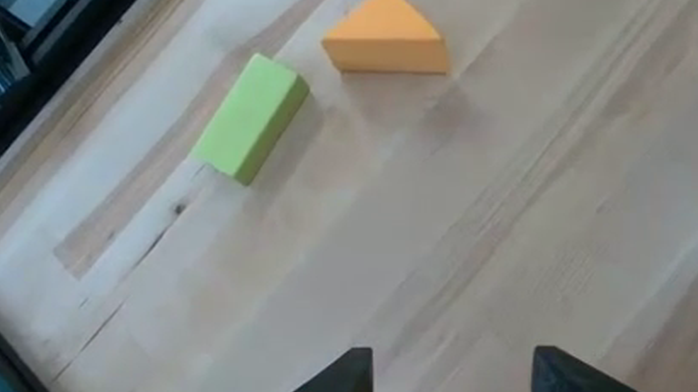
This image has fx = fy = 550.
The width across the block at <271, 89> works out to 3.5 cm.
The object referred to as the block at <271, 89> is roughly 6.2 cm long.
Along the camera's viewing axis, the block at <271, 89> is 27.7 cm out.
